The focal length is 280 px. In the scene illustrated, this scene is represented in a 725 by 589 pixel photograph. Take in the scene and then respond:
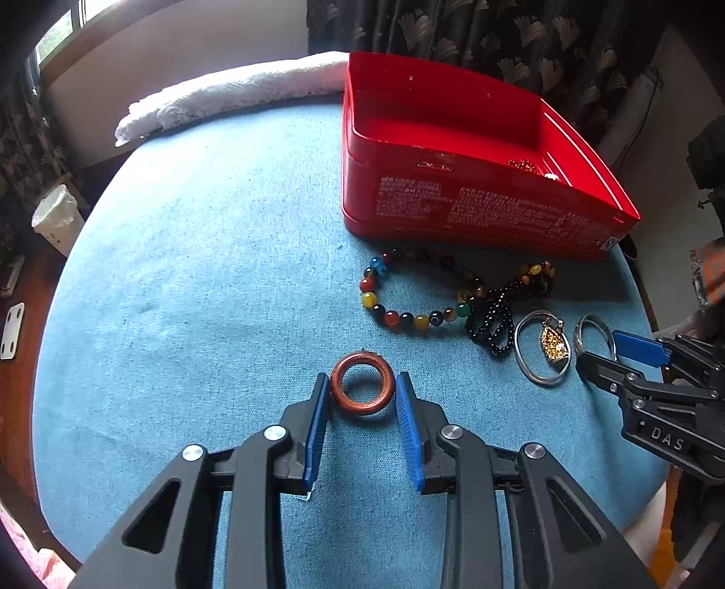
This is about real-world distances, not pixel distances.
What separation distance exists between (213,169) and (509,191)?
22.4 cm

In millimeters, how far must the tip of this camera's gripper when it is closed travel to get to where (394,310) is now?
39

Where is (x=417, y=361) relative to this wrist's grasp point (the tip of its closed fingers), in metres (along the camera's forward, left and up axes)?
(0.007, -0.028, 0.008)

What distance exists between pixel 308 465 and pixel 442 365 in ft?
0.30

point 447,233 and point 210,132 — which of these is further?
point 210,132

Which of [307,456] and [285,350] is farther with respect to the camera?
[285,350]

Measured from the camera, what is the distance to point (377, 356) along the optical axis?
12.6cm

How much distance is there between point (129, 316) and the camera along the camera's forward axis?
5.09 inches

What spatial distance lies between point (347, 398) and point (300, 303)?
0.186ft

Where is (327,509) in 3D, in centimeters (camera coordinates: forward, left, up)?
(10.1, 1.6, -9.1)

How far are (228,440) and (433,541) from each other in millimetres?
111

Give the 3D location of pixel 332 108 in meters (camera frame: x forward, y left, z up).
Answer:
(0.249, 0.033, 0.221)

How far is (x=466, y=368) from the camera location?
0.14 metres

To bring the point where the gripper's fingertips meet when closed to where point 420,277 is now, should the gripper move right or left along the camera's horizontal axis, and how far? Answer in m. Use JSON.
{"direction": "right", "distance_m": 0.034}

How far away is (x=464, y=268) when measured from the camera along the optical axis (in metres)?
0.16

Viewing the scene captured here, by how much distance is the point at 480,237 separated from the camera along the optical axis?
0.550 ft

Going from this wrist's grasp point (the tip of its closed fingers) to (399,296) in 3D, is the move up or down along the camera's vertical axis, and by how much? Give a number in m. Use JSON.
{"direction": "up", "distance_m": 0.041}

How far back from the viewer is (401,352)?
0.457 ft

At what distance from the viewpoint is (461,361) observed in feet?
0.46

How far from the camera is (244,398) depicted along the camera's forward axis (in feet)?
0.40

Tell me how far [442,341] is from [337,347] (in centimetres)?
5.6

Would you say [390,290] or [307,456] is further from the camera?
[390,290]

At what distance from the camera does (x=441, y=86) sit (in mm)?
240

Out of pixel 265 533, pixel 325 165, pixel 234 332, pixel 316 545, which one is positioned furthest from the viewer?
pixel 325 165

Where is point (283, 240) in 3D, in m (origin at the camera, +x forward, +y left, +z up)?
(0.163, 0.048, 0.041)

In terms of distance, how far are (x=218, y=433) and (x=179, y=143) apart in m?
0.29

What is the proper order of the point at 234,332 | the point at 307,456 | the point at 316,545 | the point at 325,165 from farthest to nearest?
the point at 325,165, the point at 234,332, the point at 316,545, the point at 307,456
